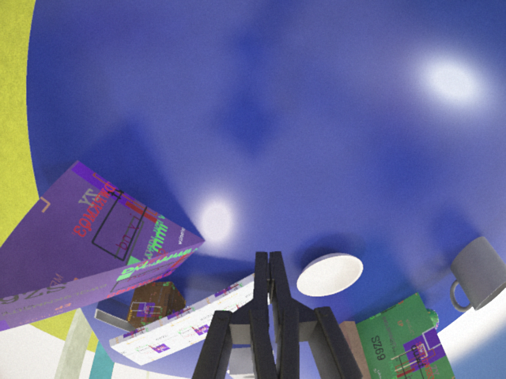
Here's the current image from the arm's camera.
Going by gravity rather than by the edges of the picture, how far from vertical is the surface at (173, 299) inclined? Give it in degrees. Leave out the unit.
0

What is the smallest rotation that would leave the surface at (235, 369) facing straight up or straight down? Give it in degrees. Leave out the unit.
90

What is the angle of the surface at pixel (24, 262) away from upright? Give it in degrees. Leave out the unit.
0

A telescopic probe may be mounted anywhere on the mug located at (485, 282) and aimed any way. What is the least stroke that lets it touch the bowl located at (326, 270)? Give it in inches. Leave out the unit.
8.9

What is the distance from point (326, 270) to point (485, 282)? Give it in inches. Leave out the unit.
11.0

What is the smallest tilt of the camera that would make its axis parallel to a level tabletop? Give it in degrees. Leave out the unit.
56

